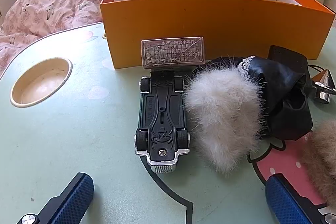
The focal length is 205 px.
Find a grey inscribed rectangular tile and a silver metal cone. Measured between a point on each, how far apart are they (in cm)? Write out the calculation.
Grey inscribed rectangular tile: pixel (173, 53), depth ≈ 12.4 cm
Silver metal cone: pixel (325, 87), depth ≈ 14.0 cm
Gap across the image ≈ 12.8 cm
Depth gap = 14.0 - 12.4 = 1.6 cm
Total distance = sqrt(gap across the image^2 + depth gap^2) = sqrt(12.8^2 + 1.6^2) = 12.9 cm
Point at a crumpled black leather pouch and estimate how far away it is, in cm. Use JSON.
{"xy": [286, 97], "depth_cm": 10.5}
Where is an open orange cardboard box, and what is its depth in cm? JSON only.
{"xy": [213, 27], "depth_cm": 15.6}
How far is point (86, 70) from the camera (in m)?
0.186
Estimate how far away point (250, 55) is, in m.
0.183
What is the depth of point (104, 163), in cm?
12.2
